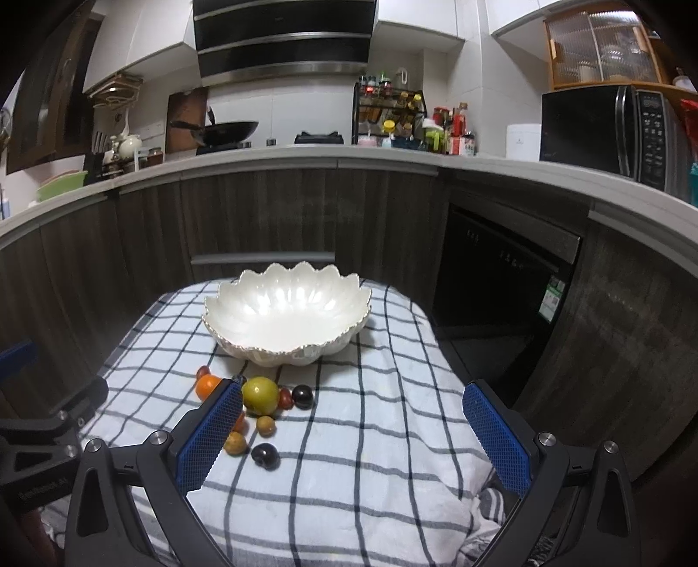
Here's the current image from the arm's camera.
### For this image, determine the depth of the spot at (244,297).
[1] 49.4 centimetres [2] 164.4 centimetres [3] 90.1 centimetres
1

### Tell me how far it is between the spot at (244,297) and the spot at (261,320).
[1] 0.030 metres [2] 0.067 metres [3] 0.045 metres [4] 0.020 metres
2

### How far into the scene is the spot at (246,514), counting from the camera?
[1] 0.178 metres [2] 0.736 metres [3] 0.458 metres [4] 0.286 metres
1

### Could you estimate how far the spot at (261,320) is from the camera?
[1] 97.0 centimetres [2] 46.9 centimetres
2

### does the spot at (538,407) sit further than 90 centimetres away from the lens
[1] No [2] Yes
1

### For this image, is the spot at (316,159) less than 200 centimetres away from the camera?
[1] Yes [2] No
1

